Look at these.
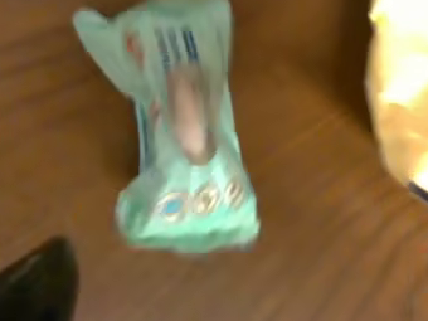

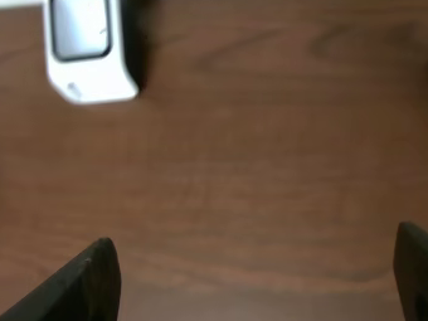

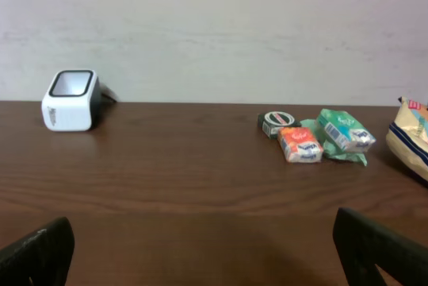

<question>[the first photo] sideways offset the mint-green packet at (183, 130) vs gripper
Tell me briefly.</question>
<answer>Maybe 2.4 centimeters to the left.</answer>
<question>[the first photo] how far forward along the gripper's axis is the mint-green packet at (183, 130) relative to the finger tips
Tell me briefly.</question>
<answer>Looks like 7.2 centimeters.</answer>
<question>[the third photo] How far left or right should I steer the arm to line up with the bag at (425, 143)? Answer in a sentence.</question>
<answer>It's 32.1 centimeters to the right.</answer>
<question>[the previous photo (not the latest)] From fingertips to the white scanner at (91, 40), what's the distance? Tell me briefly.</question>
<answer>39.8 centimeters from the fingertips.</answer>
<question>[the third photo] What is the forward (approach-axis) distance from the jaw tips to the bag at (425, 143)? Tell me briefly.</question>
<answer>Roughly 25.7 centimeters ahead of the tips.</answer>
